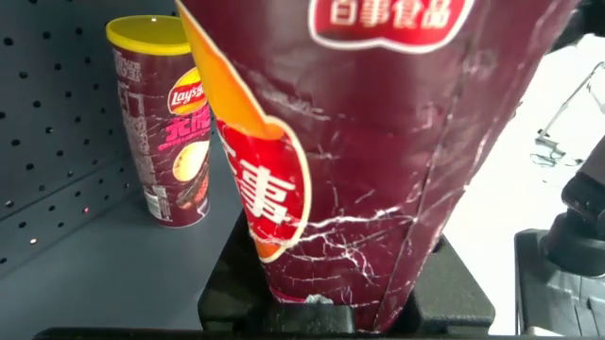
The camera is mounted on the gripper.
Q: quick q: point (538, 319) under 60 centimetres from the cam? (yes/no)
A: Yes
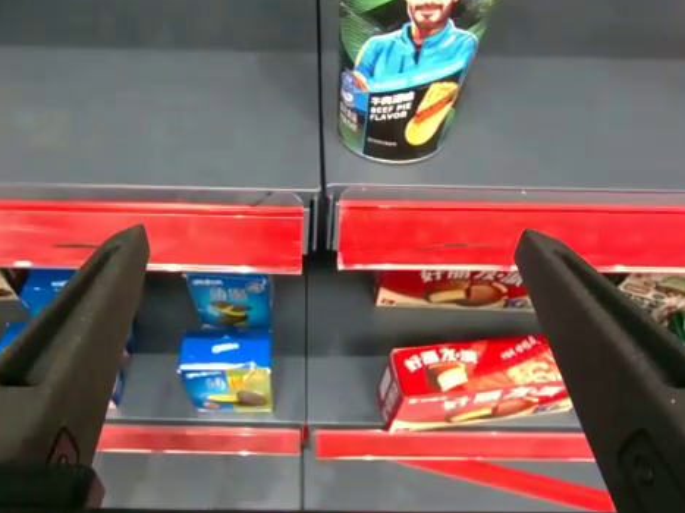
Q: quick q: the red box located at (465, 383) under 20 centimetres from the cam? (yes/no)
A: No
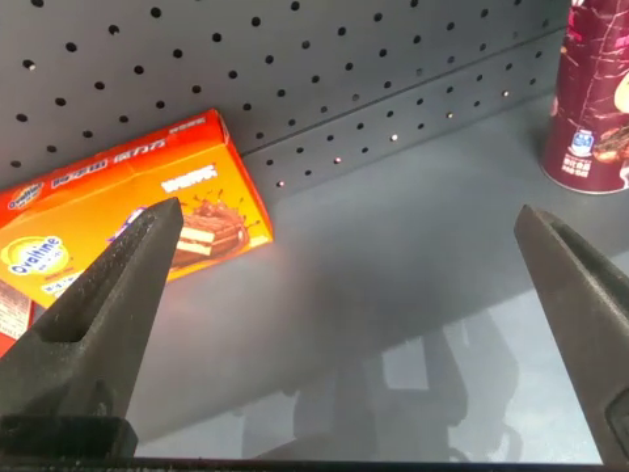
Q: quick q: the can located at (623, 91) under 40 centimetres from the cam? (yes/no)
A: Yes
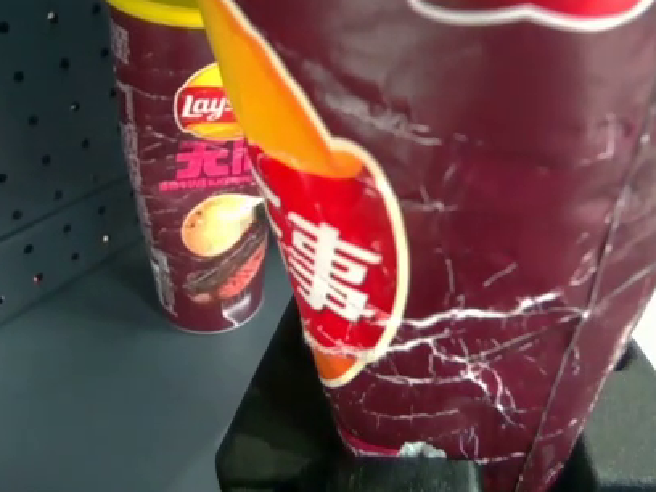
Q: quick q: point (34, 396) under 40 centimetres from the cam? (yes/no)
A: Yes
